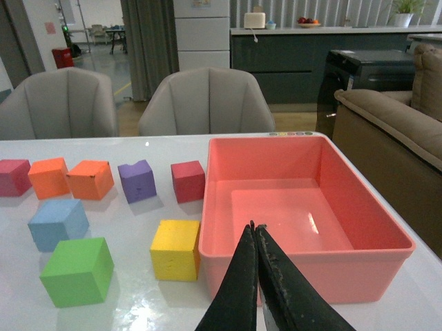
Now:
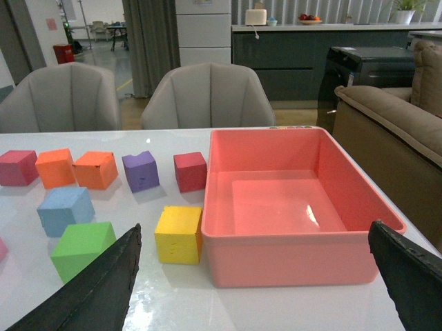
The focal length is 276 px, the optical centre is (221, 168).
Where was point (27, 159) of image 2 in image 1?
[20, 169]
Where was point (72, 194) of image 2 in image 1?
[65, 207]
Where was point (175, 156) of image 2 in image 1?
[172, 165]
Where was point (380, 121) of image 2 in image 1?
[381, 126]
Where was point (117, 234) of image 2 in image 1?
[111, 249]
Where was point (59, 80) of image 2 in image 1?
[56, 85]
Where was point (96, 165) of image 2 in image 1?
[91, 175]
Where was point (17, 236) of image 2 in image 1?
[7, 251]
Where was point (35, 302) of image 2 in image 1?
[23, 324]
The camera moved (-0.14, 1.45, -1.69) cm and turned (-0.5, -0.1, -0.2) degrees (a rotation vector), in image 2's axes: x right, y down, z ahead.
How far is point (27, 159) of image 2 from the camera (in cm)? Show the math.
In image 1: (20, 169)
Lens distortion: small
Without the rotation = (20, 169) rotated by (0.5, 0.1, 0.2) degrees = (21, 166)
Disparity in y = 166 - 159 = 7 px, too small to triangulate
Estimated depth ≈ 60.1 cm
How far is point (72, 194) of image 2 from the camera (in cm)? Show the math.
In image 1: (65, 207)
Lens distortion: small
Without the rotation = (65, 207) rotated by (0.5, 0.1, 0.2) degrees = (66, 204)
Disparity in y = 204 - 194 = 10 px
Pixels from centre = 204 - 168 = 36 px
Depth = (focal length · move down - pixels from centre · move ahead) / disparity = (276 · 1.45 - 36 · (-1.69)) / 10 = (400.2 - (-60.84)) / 10 = 461.04 / 10 = 46.1 cm
